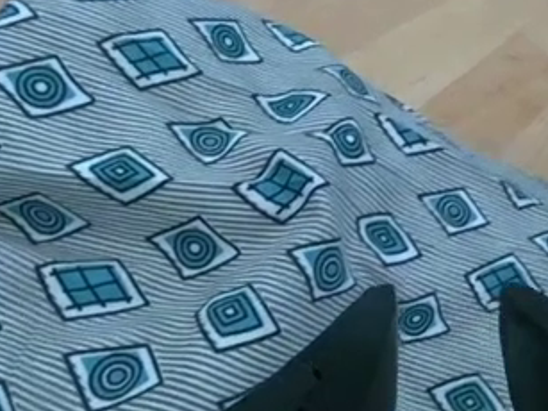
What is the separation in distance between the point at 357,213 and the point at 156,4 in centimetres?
9.0

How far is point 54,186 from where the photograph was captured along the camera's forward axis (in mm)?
164

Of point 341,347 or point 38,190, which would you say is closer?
point 341,347

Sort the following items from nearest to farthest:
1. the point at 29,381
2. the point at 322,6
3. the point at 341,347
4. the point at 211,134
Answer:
the point at 341,347, the point at 29,381, the point at 211,134, the point at 322,6

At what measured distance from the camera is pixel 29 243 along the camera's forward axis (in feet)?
0.562

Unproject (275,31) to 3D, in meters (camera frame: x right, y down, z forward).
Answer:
(0.001, -0.061, 0.207)

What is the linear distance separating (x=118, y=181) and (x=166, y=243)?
2.1cm

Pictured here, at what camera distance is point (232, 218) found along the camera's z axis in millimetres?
163

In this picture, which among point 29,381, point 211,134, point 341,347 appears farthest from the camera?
point 211,134

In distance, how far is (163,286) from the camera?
6.49 inches

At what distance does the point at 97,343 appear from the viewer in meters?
0.152

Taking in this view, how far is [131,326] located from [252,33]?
0.103 metres

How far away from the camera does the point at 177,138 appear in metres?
0.173

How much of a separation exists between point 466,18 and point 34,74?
0.271m

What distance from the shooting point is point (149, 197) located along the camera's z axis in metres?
0.164

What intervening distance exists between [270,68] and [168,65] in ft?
0.111

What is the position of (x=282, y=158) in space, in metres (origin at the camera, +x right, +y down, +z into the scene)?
(0.003, -0.013, 0.163)

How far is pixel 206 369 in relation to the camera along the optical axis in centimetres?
14.4

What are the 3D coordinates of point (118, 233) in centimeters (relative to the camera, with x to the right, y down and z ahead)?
(-4.1, 0.7, 16.9)

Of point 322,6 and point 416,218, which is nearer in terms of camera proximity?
point 416,218

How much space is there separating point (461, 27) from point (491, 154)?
0.325 ft

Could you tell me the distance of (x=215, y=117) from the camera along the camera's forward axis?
0.180 m
